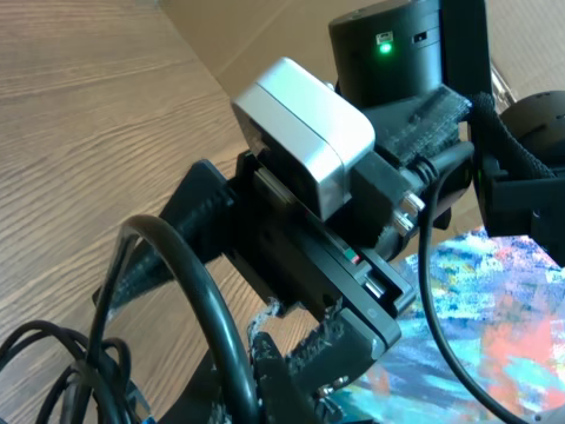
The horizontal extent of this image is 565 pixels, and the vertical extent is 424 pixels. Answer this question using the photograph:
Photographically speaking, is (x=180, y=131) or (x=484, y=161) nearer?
(x=484, y=161)

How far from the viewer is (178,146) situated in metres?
0.660

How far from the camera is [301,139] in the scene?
11.7 cm

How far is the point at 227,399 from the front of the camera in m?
0.064

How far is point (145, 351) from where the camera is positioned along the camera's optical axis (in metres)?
0.438

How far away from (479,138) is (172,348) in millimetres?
416

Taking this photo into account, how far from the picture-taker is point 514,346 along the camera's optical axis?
93.1 centimetres

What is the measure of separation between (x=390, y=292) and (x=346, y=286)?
21 millimetres

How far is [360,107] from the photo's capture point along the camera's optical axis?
0.198m

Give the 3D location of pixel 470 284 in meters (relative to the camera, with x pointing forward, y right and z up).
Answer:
(0.904, 0.424, -0.165)

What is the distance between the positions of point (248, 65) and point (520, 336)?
86.7 centimetres

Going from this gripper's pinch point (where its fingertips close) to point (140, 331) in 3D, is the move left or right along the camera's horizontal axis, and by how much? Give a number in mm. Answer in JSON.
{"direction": "left", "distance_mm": 161}

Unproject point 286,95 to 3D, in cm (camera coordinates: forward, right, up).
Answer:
(12.2, 0.1, 3.7)

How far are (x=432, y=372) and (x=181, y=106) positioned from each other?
0.921m

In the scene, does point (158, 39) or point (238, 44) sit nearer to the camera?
point (158, 39)

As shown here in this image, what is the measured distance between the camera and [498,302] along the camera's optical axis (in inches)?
35.45

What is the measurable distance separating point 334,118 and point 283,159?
0.073 feet

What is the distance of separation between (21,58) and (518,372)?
3.898 ft

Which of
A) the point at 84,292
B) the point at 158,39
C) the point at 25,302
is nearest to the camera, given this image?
the point at 25,302

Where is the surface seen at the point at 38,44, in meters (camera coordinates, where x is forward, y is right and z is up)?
(0.529, -0.359, 0.247)

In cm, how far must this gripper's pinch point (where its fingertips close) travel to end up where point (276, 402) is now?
3.6

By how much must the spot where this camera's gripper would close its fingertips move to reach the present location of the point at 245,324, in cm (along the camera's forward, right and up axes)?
(48.5, -4.8, -13.7)

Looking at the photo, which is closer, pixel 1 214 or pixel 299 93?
pixel 299 93

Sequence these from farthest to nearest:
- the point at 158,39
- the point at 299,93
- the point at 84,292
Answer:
the point at 158,39, the point at 84,292, the point at 299,93

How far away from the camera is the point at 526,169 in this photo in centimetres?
18.1

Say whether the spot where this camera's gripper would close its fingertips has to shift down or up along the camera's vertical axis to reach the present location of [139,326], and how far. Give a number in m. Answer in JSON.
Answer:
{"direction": "down", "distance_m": 0.105}

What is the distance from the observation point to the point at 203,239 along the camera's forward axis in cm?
17.9
